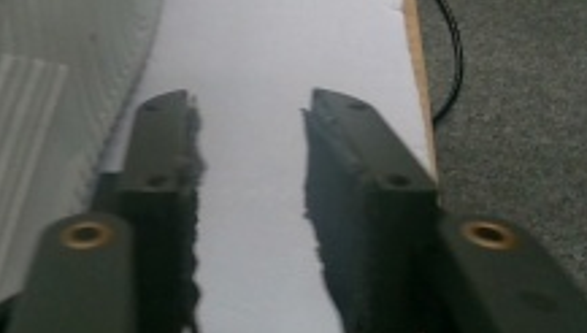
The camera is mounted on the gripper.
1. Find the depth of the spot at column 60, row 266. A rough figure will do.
0.06 meters
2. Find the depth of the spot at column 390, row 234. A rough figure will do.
0.08 meters
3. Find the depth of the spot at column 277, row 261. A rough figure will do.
0.17 meters
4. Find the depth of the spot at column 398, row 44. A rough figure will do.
0.21 meters
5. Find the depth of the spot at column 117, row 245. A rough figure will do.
0.07 meters
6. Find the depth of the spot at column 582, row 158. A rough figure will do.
0.96 meters
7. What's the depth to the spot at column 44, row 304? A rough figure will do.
0.06 meters
